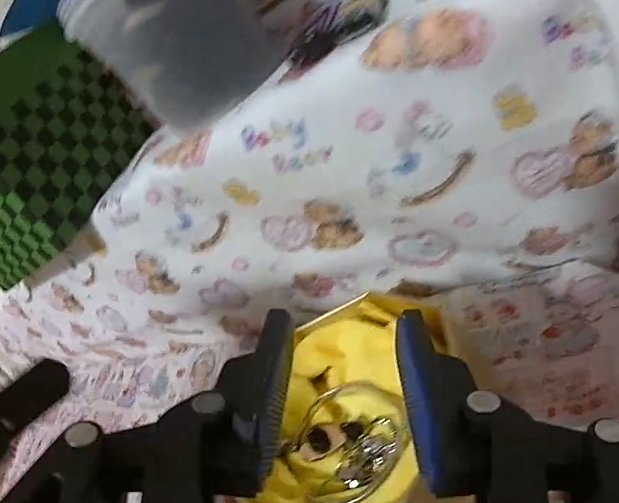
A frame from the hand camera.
1. how far away is the yellow box at (346, 495) from the camera in this shot
Answer in cm. No need to be exact. Digits only.
16
2. Quick one: depth of the spot at pixel (490, 94) in cm? No need to be exact. Digits only.
14
3. what is distance of the spot at pixel (245, 433) to the camera
Answer in cm. No need to be exact. Digits only.
8
4. Which one is more distant from the lens: the spot at pixel (304, 475) or the spot at pixel (124, 125)?
spot at pixel (124, 125)
5. distance from camera to the spot at pixel (40, 292) in cm? No need to be exact. Digits only.
35
6. Give the depth of the spot at pixel (193, 320) relative to the camera. Answer in cm. No need to be exact. Digits only.
31
